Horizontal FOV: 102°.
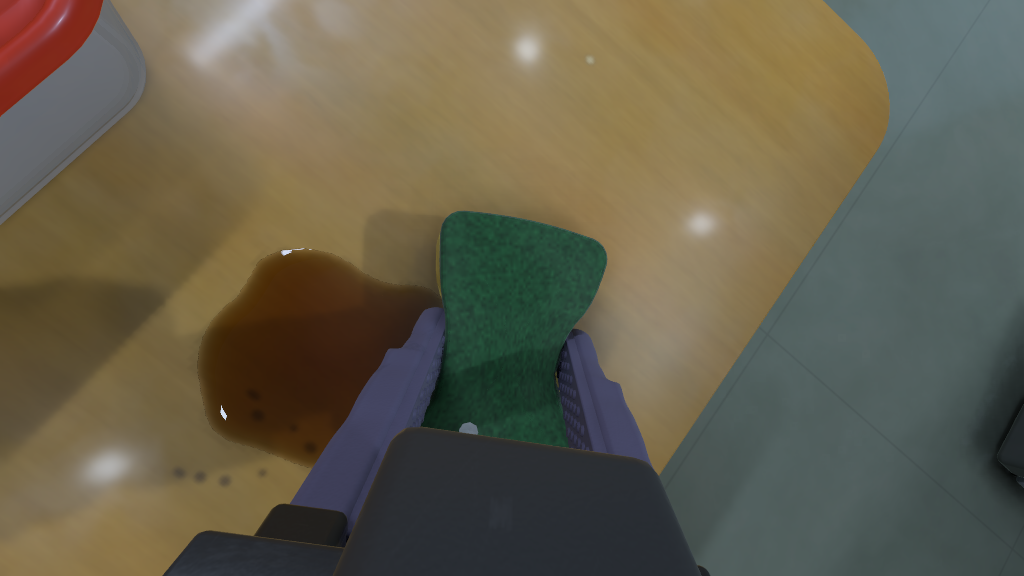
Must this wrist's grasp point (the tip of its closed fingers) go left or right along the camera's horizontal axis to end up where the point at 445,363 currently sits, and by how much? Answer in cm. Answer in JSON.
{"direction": "left", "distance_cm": 2.0}

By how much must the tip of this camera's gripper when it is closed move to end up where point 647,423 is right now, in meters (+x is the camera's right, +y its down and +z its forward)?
(0.065, 0.042, 0.025)

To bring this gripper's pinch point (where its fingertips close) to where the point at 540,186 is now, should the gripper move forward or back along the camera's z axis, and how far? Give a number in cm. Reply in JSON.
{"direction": "forward", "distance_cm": 2.4}

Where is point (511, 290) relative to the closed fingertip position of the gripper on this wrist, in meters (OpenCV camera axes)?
(0.003, -0.019, -0.016)

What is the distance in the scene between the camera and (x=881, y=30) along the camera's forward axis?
2.508 ft

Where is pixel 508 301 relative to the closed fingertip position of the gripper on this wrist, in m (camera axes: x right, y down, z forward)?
(0.002, -0.015, -0.017)

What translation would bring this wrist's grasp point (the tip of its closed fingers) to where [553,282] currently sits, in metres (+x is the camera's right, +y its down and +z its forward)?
(0.018, -0.022, -0.013)

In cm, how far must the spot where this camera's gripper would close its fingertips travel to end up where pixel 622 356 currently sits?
6.0

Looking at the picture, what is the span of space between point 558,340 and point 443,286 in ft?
0.150

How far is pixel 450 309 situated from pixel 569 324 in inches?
1.72

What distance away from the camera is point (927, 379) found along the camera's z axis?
727mm

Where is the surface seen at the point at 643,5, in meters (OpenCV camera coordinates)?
(0.065, -0.140, 0.207)

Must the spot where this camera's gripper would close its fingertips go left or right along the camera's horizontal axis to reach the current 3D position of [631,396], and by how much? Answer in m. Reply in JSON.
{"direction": "right", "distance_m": 0.058}

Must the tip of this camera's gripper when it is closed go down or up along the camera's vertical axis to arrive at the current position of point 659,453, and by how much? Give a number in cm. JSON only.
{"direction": "down", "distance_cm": 5.6}

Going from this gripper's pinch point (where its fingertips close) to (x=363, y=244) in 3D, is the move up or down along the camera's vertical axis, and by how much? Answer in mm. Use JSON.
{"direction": "up", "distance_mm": 38}

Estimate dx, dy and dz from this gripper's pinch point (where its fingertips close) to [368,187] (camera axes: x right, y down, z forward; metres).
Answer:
(-0.059, -0.063, 0.011)

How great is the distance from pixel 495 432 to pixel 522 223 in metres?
0.076

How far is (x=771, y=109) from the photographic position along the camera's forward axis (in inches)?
8.48

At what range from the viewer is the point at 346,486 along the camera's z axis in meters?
0.076

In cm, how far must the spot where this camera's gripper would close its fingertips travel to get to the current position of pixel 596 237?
6.6
